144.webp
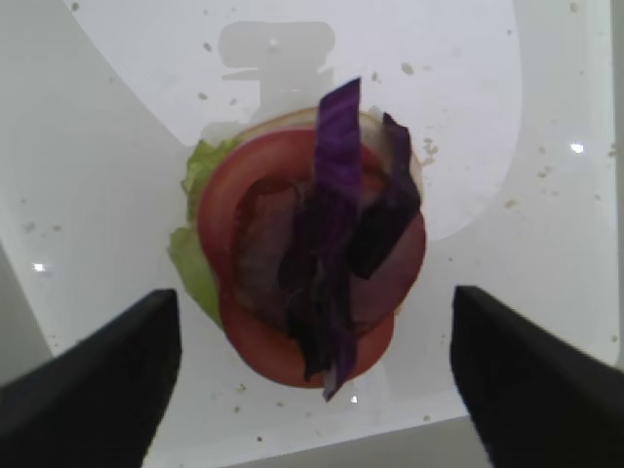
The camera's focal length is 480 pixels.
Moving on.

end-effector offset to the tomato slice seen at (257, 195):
18 millimetres to the left; 22 millimetres up; 35 millimetres forward
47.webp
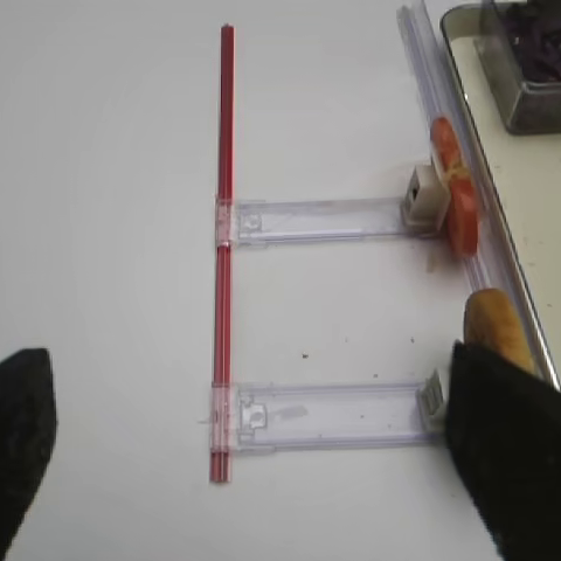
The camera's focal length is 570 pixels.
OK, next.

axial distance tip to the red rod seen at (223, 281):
247 millimetres
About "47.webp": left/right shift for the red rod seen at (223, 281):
15 millimetres to the left
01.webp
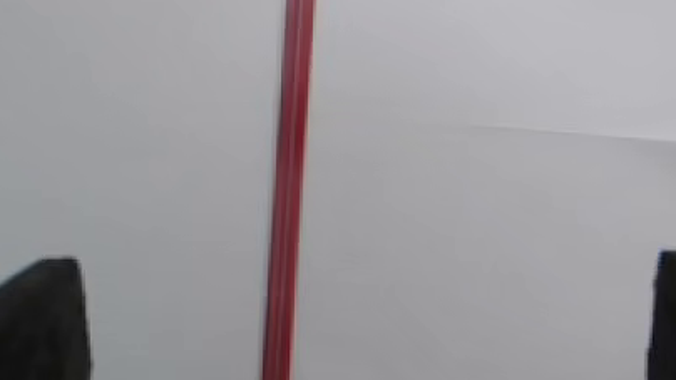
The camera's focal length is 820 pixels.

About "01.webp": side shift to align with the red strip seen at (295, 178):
25 millimetres to the left
